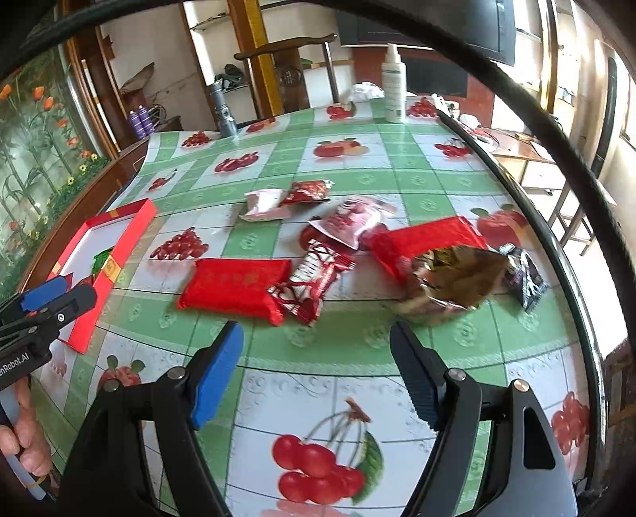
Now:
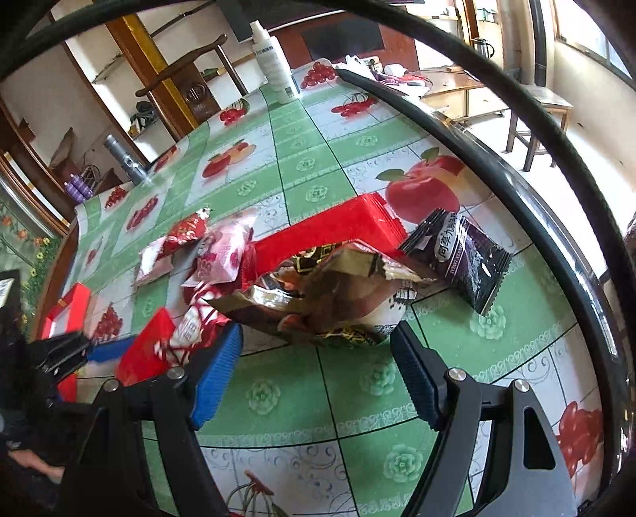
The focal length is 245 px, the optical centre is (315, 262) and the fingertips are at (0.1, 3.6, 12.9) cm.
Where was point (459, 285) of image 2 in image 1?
[516, 293]
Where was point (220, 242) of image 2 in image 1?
[362, 213]
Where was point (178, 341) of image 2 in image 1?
[298, 277]
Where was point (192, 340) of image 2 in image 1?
[314, 277]
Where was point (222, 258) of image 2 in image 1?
[357, 227]
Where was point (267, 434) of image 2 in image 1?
[377, 365]
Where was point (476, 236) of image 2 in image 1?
[531, 270]
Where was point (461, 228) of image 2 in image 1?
[525, 261]
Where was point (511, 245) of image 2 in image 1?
[547, 282]
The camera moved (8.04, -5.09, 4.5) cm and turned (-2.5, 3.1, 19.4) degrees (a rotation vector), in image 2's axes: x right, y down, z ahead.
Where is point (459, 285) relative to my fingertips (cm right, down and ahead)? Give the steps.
Same point in image 1: (516, 293)
Lens distortion: too large to triangulate
Depth: about 11.5 cm
Right of the camera: about 7.7 cm
Down from the camera: about 1.2 cm
From the fingertips = (right, down, depth) - fingertips = (7.7, 1.2, 11.5) - (0.1, 3.6, 12.9) = (7.6, -2.4, -1.4) cm
Would the fingertips close on that exact spot? no
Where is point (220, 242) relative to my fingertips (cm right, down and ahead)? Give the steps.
Same point in image 1: (362, 213)
Lens distortion: small
Corrected for the turn = (362, 213) rotated by (2.5, -3.1, -19.4) degrees = (328, 192)
Disparity in x = 328 - 220 = 108 px
Pixels from centre = 328 - 315 = 13 px
Depth = (focal length * move right - pixels from centre * move ahead) / disparity = (245 * 8.04 - 13 * 4.5) / 108 = (1969.8 - 58.5) / 108 = 1911.3 / 108 = 17.7 cm
Right of the camera: about -7.2 cm
Down from the camera: about -1.5 cm
From the fingertips = (right, down, depth) - fingertips = (-7.2, -1.5, 17.7) - (0.1, 3.6, 12.9) = (-7.3, -5.1, 4.8) cm
Would the fingertips close on that exact spot? no
